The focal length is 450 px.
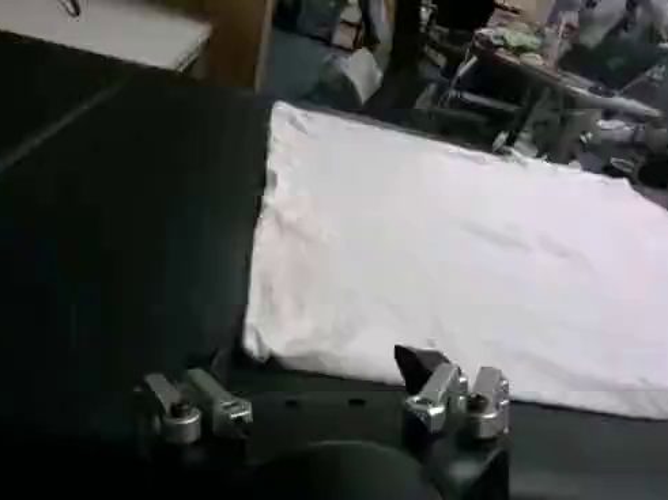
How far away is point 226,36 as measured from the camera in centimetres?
111.9

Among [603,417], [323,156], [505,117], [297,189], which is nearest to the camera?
[603,417]

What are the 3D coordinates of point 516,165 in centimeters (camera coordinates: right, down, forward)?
(26.1, -12.2, 67.0)

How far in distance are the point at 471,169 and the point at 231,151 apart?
317 millimetres

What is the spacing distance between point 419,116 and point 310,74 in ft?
9.459

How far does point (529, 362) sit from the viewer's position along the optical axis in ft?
1.062

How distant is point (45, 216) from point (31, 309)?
0.094m

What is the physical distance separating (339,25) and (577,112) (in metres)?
4.375

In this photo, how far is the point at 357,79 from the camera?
3476mm

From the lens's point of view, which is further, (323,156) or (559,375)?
(323,156)

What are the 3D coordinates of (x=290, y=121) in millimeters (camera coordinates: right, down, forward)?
(-59, -171, 596)

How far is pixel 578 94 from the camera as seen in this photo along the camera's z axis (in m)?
1.641

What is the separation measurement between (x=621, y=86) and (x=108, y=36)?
177.5 cm

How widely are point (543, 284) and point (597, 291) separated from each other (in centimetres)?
5.7

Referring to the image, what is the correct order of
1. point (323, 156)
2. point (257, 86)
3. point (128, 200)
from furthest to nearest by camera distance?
point (257, 86) > point (323, 156) > point (128, 200)

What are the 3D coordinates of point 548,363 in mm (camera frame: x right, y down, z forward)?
(150, 80, 328)

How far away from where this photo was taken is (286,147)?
52.3 cm

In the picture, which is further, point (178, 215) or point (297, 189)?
point (297, 189)

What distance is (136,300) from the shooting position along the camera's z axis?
269 mm

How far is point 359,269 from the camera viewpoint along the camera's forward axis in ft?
1.188

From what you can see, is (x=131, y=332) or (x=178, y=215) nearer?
(x=131, y=332)

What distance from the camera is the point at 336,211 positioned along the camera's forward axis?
430 mm

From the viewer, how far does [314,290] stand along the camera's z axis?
0.326 m
